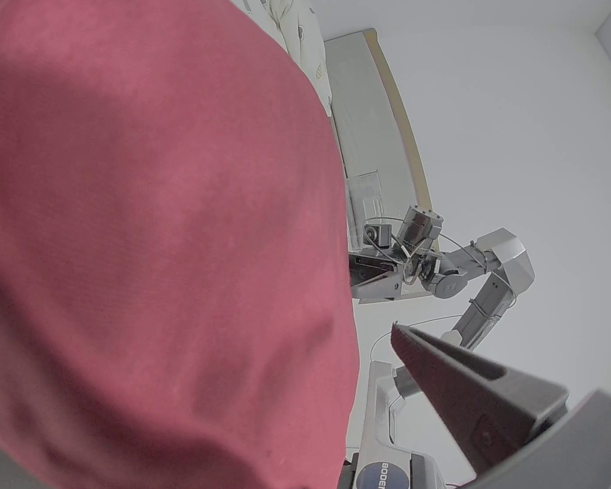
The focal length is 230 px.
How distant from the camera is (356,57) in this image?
1.02m

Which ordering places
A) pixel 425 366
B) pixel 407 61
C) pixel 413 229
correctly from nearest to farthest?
pixel 425 366 < pixel 413 229 < pixel 407 61

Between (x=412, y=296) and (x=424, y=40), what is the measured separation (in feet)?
5.03

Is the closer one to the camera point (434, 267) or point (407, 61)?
point (434, 267)

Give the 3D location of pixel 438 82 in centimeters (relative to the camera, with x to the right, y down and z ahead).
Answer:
(82.5, -92.7, 106.0)

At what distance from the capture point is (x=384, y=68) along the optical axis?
102.2 cm

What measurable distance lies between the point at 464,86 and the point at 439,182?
0.66 m

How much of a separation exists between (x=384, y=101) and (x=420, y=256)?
101.5 centimetres

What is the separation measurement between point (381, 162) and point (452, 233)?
53.5 cm

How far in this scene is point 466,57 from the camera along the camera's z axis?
0.99 m

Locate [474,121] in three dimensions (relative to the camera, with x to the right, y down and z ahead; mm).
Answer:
(995, -667, 1045)

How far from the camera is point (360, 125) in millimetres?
1044

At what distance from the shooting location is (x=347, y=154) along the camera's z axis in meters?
1.07

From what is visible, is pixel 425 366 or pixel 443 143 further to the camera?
pixel 443 143

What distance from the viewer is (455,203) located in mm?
1102

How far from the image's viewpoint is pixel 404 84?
1101 mm

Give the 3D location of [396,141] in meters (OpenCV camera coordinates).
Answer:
(0.451, -0.483, 1.009)

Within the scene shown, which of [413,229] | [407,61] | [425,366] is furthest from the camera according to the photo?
[407,61]

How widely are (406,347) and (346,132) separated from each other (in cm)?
116.0

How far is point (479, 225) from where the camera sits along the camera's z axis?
108.9 cm

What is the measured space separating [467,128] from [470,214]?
49.1cm

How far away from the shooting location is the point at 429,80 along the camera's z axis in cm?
107.1
